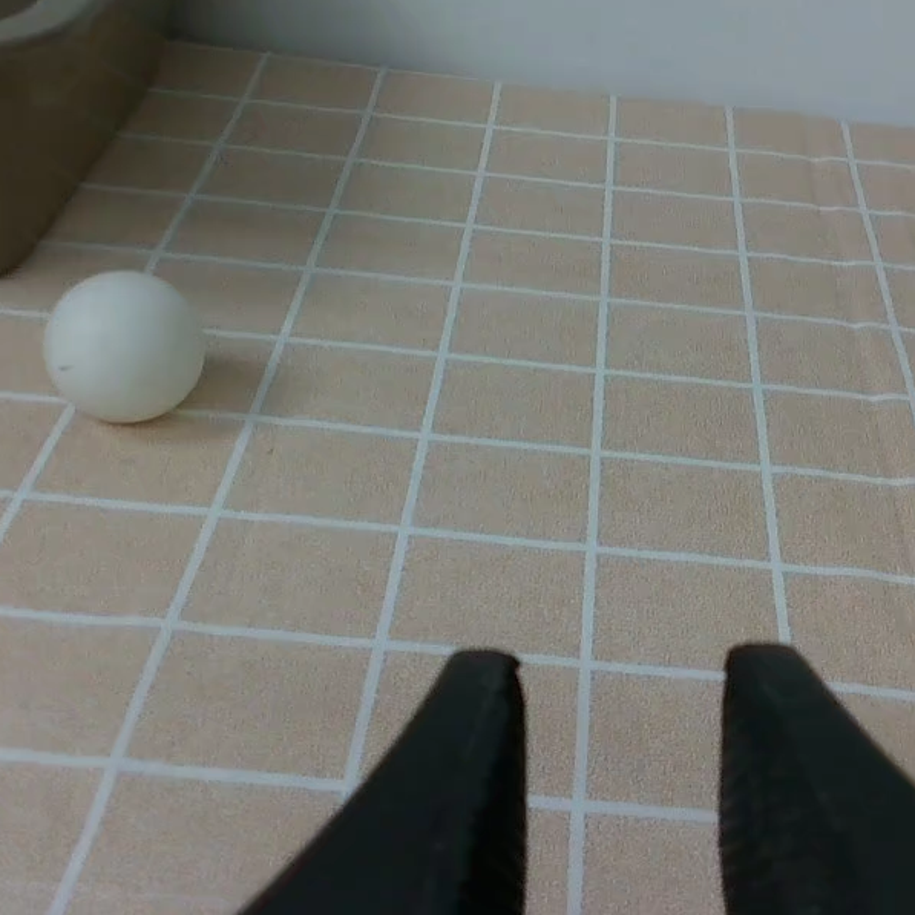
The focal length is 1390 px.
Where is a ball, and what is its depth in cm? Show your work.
Position in the image: (126, 337)
Edge pixels: (124, 272), (124, 422)
Size in pixels = 422 − 272 = 150 px
Physical size ≈ 4.0 cm
Distance from the camera = focal length × physical size ÷ size in pixels = 1390 × 4.0 ÷ 150 = 37.1 cm
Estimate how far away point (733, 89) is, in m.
0.590
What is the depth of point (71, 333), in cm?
36.0
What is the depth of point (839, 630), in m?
0.346
